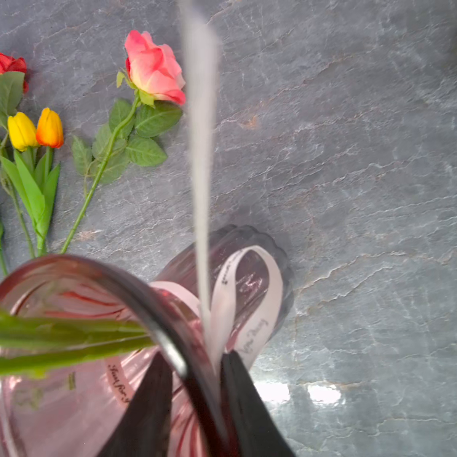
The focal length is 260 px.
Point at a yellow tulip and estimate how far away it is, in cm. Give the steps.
Position in the image: (21, 127)
Edges: (18, 112), (26, 149)
Span in pixels = sqrt((26 - 18)**2 + (149 - 112)**2) = 38 px
Physical span ~ 4.7 cm
Distance = focal length * physical span / span in pixels = 260 * 4.7 / 38 = 32.2 cm
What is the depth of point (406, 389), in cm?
23.4
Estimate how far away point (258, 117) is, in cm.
29.1
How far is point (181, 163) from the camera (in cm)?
30.8
